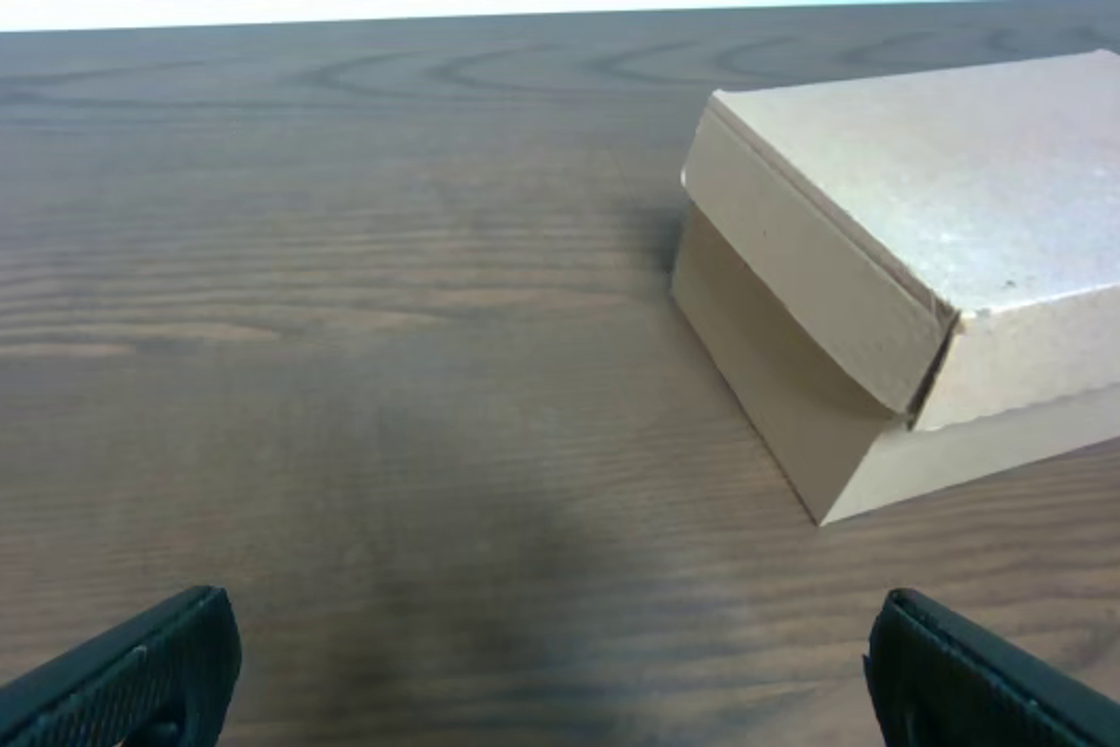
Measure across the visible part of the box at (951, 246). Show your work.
Real size ~ 15.7 cm
Opposite edges: (933, 73), (976, 476)
Size in the image = sqrt((976 - 933)**2 + (476 - 73)**2) = 405 px
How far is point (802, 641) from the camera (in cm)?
22.1
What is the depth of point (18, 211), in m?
0.355
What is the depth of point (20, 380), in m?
0.279
